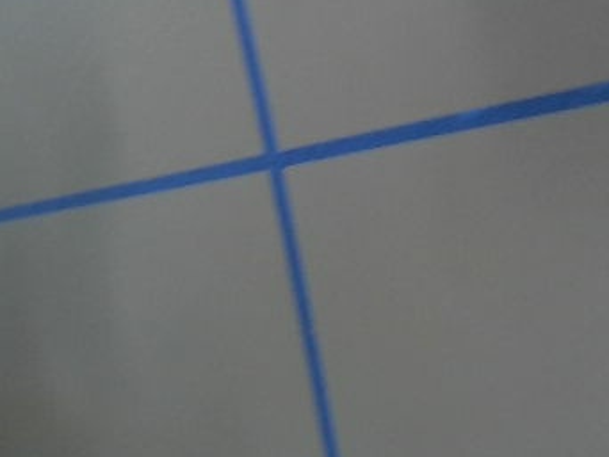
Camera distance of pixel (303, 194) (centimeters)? I'd say 48.7cm.
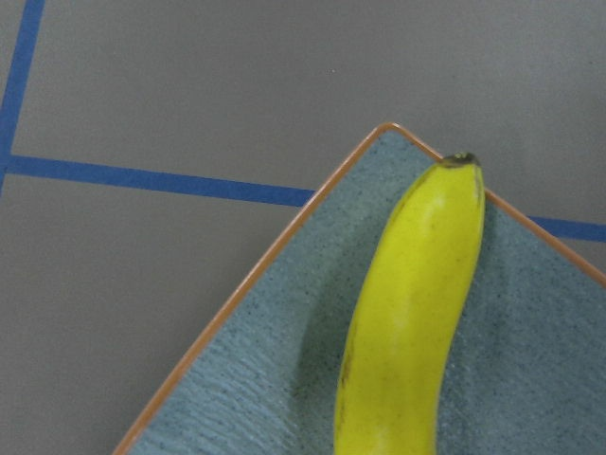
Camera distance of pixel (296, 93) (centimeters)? I'd say 24.8cm.
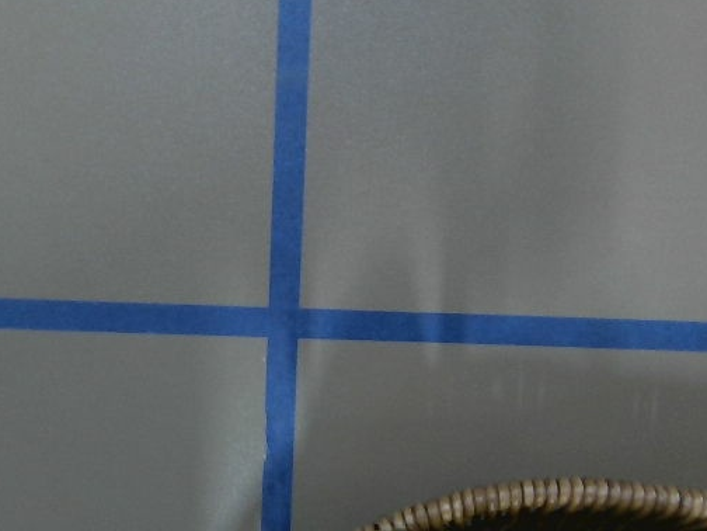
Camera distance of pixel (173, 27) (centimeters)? I'd say 19.7cm.
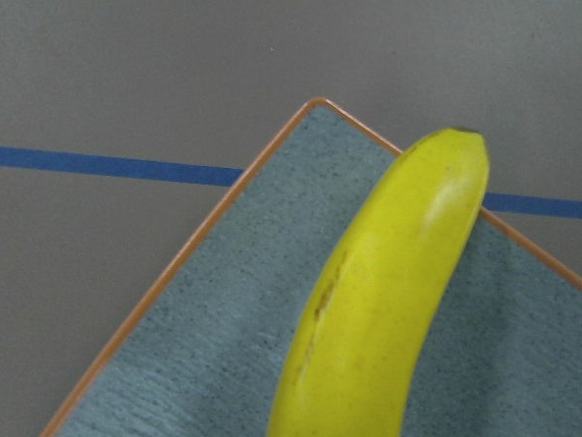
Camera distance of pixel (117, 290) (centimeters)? I'd say 23.0cm.
